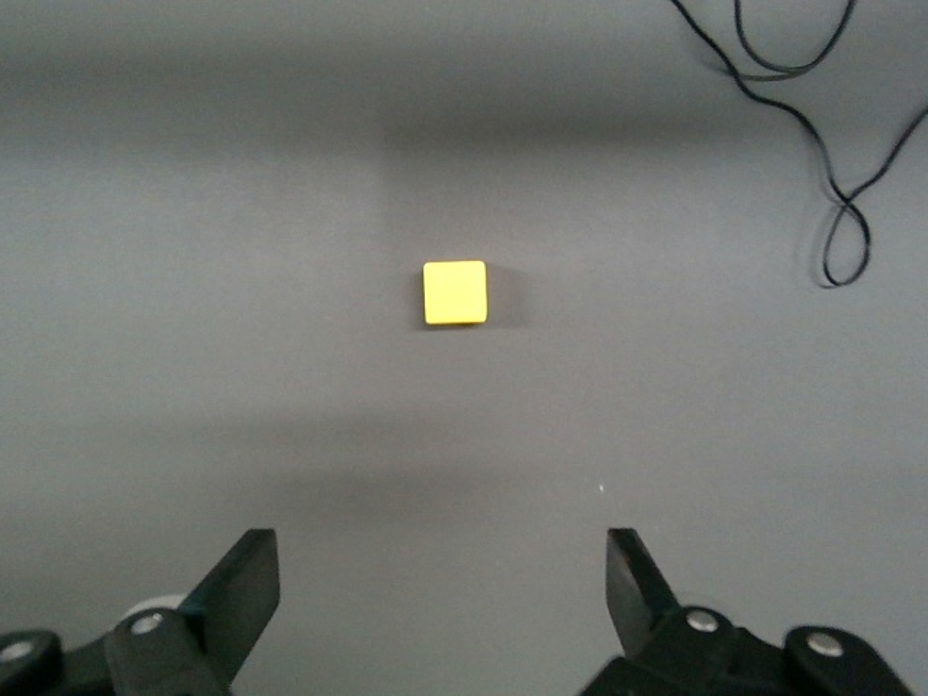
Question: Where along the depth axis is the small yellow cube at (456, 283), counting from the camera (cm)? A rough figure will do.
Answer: I'd estimate 46 centimetres.

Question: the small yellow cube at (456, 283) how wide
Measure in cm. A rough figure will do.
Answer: 5 centimetres

